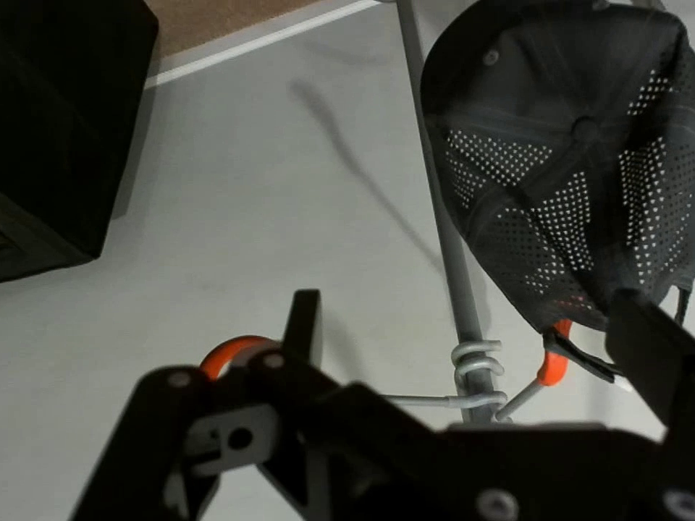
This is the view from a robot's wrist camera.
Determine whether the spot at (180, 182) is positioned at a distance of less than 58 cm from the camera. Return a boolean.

False

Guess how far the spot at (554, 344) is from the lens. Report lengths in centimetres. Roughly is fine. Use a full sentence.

The depth of the spot at (554, 344) is 31 cm.

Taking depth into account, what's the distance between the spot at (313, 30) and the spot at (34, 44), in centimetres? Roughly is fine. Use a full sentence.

The spot at (313, 30) and the spot at (34, 44) are 58 cm apart.

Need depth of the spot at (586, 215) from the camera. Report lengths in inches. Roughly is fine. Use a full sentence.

The range from the camera to the spot at (586, 215) is 11 in.

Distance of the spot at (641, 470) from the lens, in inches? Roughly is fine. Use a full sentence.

The z-distance from the camera to the spot at (641, 470) is 3 in.

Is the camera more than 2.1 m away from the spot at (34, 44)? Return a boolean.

False

